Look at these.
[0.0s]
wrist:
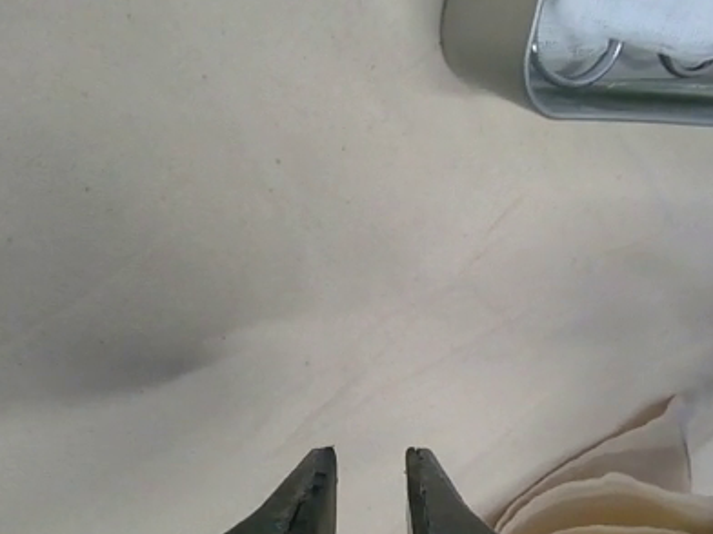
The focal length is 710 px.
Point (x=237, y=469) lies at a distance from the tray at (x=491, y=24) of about one hundred twenty-six millimetres.
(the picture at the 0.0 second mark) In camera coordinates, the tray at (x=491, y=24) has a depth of one hundred forty-three millimetres.
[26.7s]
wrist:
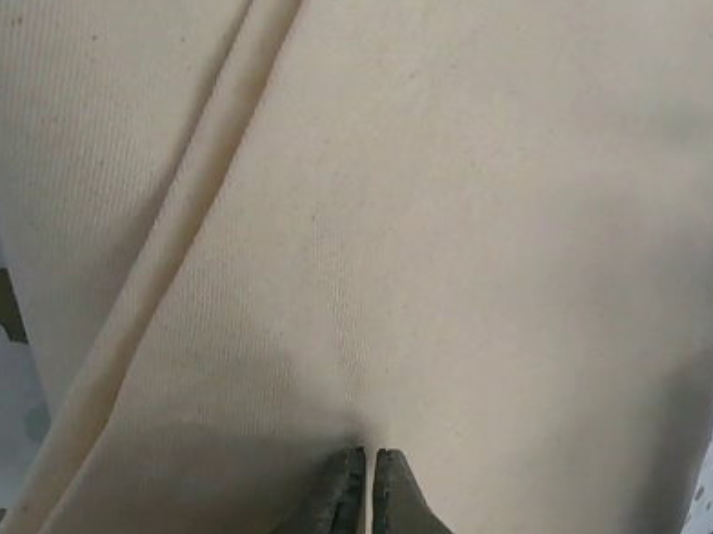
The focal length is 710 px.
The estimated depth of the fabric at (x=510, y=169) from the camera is one hundred seventy-nine millimetres.
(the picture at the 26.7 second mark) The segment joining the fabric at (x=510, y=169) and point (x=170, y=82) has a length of ninety-two millimetres.
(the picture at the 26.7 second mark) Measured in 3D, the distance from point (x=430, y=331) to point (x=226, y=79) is seventy-four millimetres.
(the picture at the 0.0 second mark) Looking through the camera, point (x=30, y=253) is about one hundred forty millimetres away.
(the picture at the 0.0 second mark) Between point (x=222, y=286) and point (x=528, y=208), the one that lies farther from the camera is point (x=528, y=208).
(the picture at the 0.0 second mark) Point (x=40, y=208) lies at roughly one hundred thirty-seven millimetres from the camera.
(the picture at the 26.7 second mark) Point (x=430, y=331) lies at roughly one hundred sixty-six millimetres from the camera.
